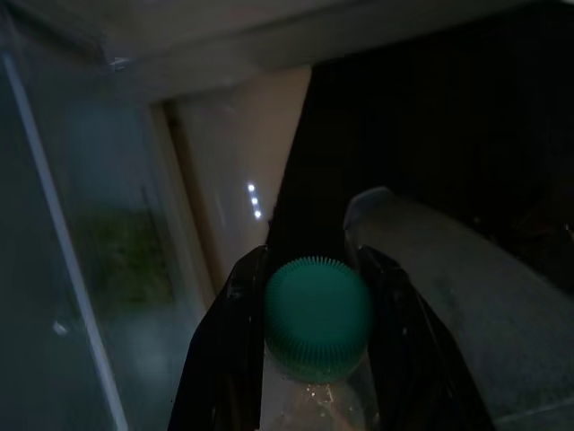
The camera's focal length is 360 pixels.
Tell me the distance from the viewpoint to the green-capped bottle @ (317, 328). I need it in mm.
86 millimeters
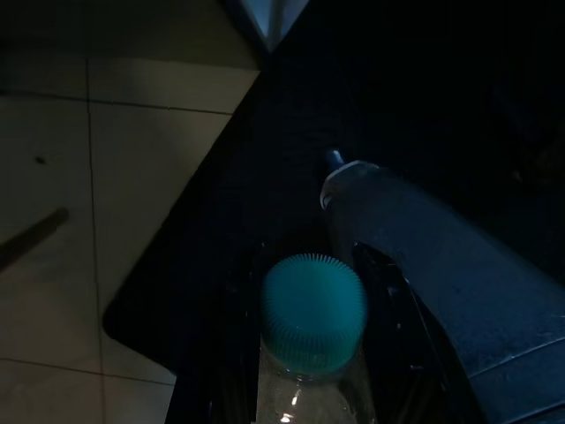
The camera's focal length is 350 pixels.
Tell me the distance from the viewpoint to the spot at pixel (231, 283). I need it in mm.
87 millimeters
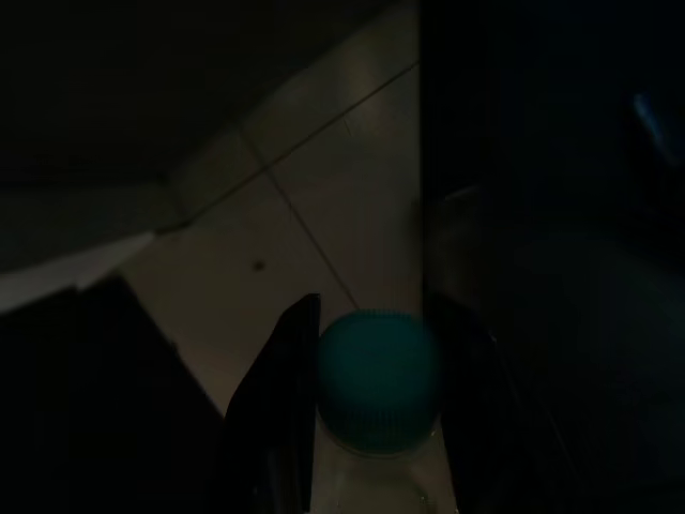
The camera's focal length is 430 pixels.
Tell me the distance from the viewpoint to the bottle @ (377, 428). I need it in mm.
83 millimeters
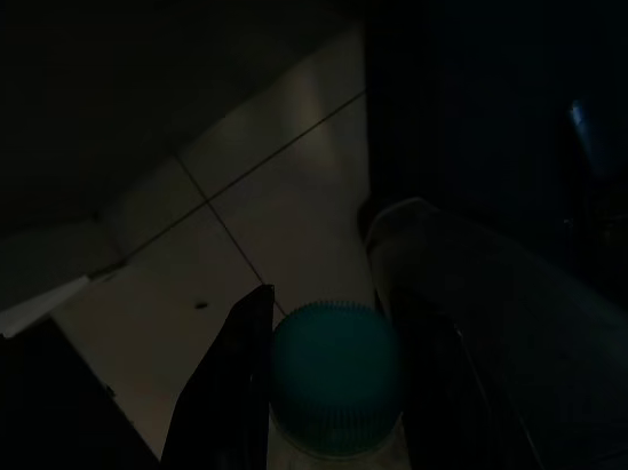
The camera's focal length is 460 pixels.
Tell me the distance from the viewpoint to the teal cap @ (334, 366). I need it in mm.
86 millimeters
